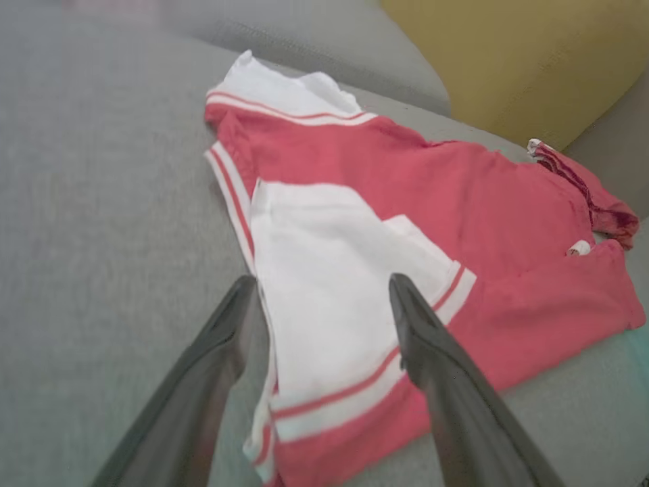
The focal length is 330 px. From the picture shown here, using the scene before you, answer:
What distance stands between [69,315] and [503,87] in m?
0.833

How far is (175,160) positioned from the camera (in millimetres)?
185

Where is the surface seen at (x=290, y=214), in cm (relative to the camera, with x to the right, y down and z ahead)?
(-1.9, -1.6, 18.5)

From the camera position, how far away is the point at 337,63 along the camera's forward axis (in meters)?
0.571

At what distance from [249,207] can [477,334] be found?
15.7 centimetres

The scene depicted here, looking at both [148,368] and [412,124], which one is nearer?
[148,368]

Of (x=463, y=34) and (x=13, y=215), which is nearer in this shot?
(x=13, y=215)

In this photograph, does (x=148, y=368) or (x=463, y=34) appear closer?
(x=148, y=368)

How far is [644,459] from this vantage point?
9.29 inches

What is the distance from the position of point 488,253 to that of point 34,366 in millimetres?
279

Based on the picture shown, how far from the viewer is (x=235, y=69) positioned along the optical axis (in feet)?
0.878

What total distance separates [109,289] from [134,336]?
0.023 meters

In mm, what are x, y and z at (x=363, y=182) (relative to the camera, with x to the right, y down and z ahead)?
(28, -45, 246)

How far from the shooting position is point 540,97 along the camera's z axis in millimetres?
684

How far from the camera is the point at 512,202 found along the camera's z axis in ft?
1.101

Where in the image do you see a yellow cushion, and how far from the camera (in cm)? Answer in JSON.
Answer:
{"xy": [524, 60], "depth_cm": 66.6}

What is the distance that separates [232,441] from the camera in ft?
0.394

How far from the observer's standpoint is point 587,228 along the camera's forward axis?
0.384 meters
